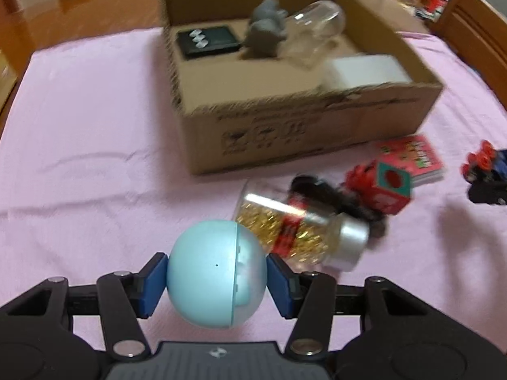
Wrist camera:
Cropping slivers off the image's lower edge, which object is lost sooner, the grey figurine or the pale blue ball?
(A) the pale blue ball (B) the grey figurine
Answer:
A
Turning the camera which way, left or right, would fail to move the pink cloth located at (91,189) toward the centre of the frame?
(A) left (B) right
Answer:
B
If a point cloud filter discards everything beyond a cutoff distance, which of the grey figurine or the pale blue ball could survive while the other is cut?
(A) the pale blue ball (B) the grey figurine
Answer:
A
